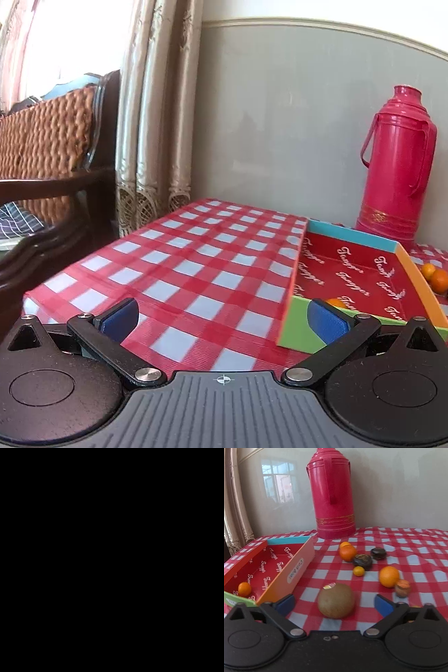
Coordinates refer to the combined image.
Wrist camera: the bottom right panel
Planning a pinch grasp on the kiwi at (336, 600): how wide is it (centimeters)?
Roughly 5.6 centimeters.
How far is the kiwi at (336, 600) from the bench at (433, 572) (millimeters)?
About 230 millimeters.
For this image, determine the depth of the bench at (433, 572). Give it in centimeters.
The camera is 22.7 centimeters from the bench at (433, 572).
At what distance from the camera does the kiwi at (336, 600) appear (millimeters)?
169 millimeters.
